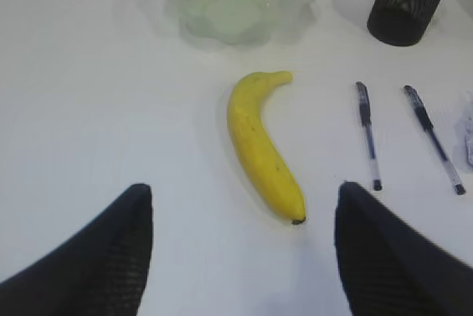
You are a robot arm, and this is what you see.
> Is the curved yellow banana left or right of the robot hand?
Right.
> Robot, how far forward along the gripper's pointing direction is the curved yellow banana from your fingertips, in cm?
24.6 cm.
